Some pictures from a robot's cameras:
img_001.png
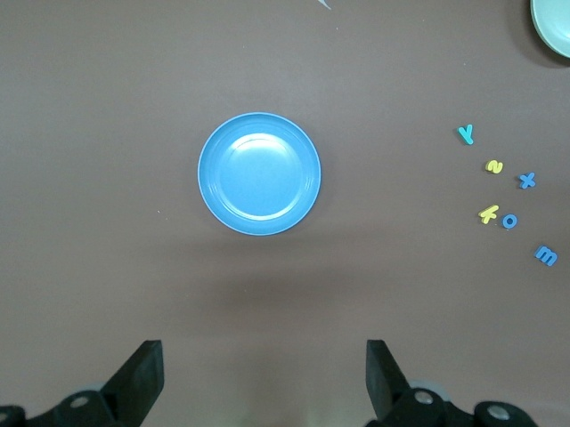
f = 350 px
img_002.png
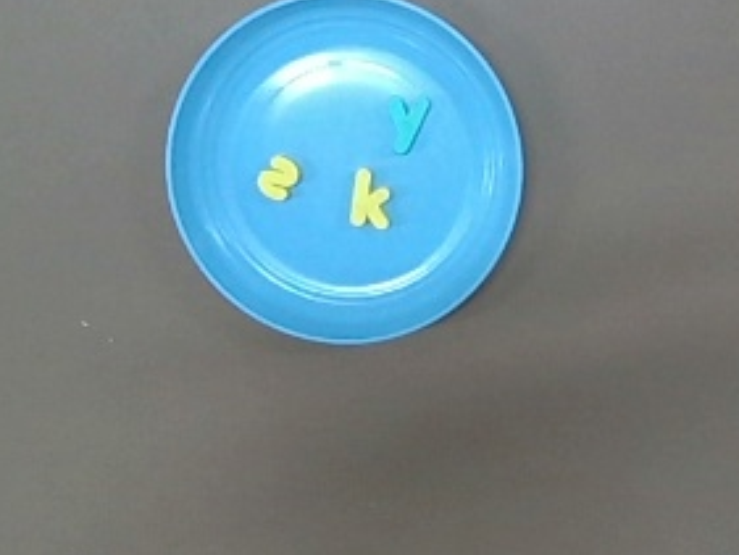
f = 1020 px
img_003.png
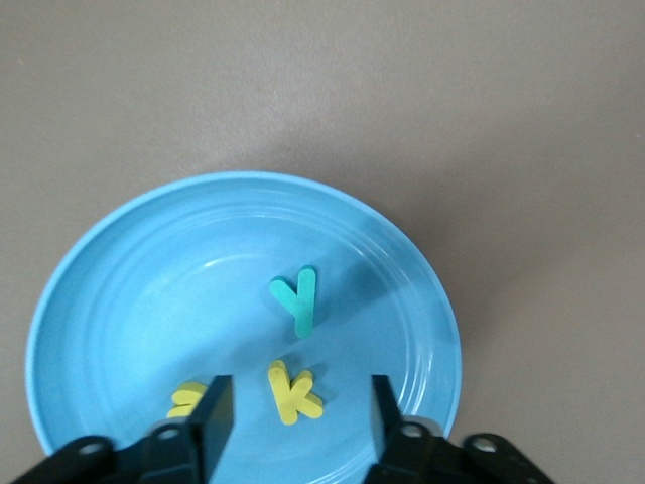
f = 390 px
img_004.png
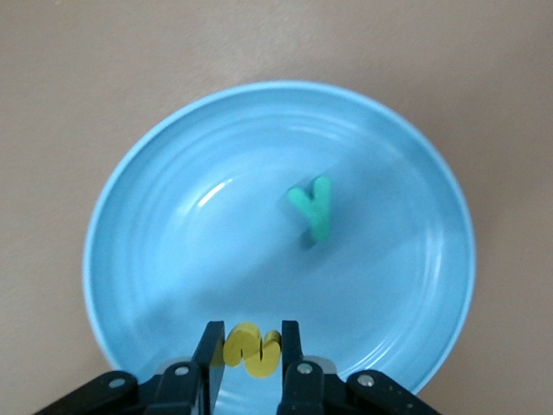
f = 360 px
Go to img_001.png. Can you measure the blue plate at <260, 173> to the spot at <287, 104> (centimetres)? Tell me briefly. Close to 12.1 centimeters.
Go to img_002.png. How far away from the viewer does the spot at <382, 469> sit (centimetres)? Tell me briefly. Depth: 62.7 centimeters.
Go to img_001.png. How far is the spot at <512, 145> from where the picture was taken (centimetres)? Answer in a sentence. The spot at <512, 145> sits about 58.0 centimeters away.
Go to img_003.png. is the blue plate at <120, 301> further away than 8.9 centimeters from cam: yes
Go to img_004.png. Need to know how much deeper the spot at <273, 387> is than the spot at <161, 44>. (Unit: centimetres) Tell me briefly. by 2.8 centimeters
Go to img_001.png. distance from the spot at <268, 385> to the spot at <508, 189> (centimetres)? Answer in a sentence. They're about 55.8 centimeters apart.
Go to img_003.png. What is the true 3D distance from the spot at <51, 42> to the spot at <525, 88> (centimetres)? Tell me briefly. Looks like 22.0 centimeters.
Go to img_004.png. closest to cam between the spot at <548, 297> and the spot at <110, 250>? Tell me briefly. Going with the spot at <110, 250>.
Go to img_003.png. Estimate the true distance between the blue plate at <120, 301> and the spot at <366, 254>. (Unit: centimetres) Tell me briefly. Estimated: 11.9 centimeters.
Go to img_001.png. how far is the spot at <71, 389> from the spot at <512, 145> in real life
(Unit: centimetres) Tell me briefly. ~90.3 centimeters
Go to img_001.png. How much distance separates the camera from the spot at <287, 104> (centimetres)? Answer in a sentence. It's 56.1 centimeters away.
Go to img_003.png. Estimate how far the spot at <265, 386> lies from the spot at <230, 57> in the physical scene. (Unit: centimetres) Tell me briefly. About 15.9 centimeters.
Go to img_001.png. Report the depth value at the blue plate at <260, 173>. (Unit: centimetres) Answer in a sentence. It's about 57.1 centimeters away.
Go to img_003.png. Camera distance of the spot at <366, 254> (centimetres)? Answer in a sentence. I'd say 18.6 centimeters.
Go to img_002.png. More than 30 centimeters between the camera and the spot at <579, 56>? yes
